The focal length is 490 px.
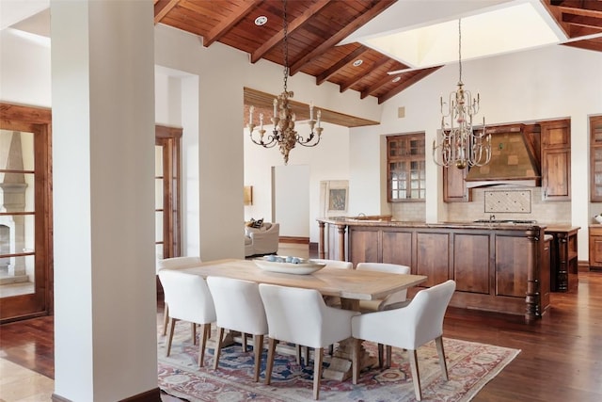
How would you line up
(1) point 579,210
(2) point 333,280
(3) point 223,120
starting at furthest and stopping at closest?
(1) point 579,210, (3) point 223,120, (2) point 333,280

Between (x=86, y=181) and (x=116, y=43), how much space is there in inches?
32.9

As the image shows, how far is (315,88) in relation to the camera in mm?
8133

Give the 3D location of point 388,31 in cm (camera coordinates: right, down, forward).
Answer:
(115, -224, 644)

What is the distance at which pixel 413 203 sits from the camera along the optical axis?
10312 millimetres

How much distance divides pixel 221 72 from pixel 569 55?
5983 millimetres

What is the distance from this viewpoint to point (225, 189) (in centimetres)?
637

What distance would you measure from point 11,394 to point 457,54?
7.60 meters

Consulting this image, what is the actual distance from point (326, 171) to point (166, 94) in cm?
691

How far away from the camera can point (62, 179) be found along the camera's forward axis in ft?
9.46

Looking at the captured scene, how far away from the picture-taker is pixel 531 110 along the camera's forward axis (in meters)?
8.64

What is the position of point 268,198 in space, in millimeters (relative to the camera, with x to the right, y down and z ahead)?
(-914, -80, 13703)

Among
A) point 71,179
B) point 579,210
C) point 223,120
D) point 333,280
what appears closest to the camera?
point 71,179

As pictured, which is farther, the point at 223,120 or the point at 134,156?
the point at 223,120

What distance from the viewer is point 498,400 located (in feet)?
10.2

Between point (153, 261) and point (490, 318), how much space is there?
3.81 meters

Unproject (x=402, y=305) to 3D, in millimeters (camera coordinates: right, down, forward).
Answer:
(741, 765, 3562)

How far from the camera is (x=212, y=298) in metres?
3.83

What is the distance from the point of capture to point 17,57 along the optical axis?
5.16 meters

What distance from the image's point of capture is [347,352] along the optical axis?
3.64 metres

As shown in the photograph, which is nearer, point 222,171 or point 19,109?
point 19,109

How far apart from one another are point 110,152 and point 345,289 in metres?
1.73

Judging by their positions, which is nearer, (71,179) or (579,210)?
(71,179)
